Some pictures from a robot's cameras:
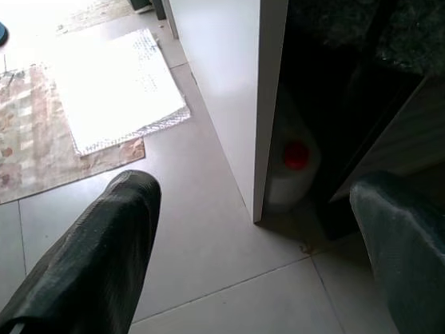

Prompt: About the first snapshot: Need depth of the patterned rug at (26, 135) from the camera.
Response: 0.85 meters

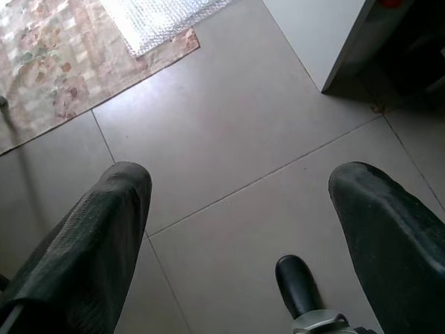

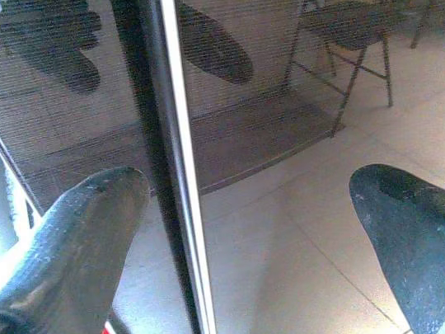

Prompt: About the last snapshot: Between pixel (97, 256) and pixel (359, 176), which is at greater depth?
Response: pixel (359, 176)

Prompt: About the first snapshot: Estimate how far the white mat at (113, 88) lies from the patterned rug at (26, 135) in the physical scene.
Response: 0.25 meters

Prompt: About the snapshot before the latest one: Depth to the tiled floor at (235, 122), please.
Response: 0.69 meters

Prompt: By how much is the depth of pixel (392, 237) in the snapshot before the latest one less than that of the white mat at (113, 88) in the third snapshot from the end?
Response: 0.81 meters

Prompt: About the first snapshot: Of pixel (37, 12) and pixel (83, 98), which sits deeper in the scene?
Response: pixel (37, 12)

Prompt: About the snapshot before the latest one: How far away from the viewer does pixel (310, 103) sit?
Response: 0.68 meters

